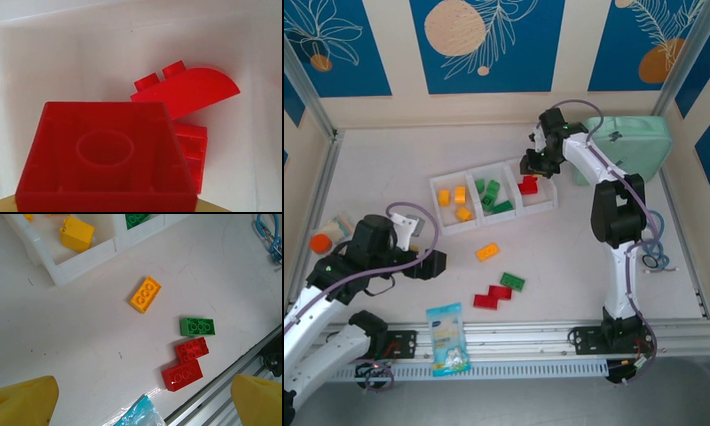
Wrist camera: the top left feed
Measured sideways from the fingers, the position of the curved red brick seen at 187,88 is 38 mm to the right.
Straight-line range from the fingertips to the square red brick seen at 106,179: 29 mm.
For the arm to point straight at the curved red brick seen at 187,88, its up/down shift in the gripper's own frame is 17 mm up.
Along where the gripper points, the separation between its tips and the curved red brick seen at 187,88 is 52 mm.
